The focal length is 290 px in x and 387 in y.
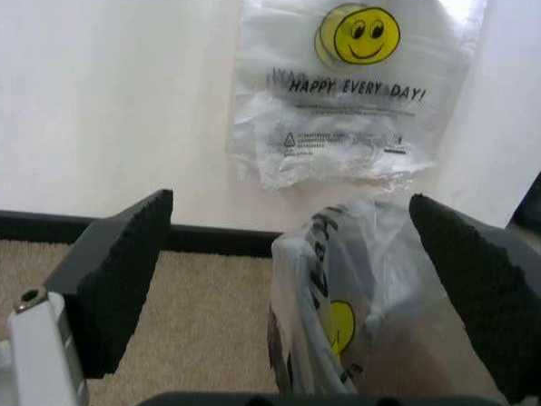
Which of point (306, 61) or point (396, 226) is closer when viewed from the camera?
point (396, 226)

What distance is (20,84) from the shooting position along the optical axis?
425mm

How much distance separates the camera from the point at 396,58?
441 millimetres

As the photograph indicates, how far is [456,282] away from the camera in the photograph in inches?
3.96

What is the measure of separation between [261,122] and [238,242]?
24.7 centimetres

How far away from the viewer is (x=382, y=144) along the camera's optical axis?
1.615 feet

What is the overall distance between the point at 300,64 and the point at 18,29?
1.285 feet

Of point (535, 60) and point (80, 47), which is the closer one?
point (80, 47)

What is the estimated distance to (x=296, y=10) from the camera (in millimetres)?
376

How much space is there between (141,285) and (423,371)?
13.84 inches

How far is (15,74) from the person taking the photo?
41.8 cm

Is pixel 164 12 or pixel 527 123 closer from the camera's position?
pixel 164 12

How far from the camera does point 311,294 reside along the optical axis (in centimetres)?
25.5

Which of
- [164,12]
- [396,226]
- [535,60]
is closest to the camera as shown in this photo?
[396,226]

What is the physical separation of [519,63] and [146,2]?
24.32 inches

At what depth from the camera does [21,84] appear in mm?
426

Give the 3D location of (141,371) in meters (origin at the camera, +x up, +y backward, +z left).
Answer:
(-0.192, -0.443, 0.197)

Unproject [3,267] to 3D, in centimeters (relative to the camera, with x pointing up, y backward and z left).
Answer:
(-8.5, -50.2, 47.0)

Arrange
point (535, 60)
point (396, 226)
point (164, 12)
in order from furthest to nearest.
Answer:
point (535, 60) → point (164, 12) → point (396, 226)

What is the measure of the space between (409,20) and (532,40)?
0.256 m

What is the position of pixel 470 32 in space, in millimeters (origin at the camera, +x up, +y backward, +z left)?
(181, -417, -283)

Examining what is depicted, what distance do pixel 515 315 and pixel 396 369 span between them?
317mm

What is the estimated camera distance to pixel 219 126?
1.617 feet
